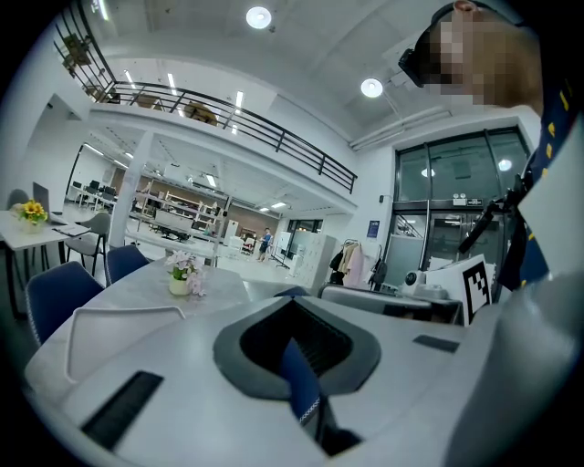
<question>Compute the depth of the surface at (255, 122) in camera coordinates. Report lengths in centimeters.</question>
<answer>265 centimeters</answer>
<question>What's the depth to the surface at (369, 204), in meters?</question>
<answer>3.53 meters</answer>
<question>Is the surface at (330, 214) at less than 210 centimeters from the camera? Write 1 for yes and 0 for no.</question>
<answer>0</answer>
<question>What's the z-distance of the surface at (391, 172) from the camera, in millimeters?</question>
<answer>3106 millimeters</answer>
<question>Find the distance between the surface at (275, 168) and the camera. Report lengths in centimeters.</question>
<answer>282 centimeters</answer>
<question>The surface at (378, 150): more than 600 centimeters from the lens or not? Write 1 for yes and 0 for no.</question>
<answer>0</answer>
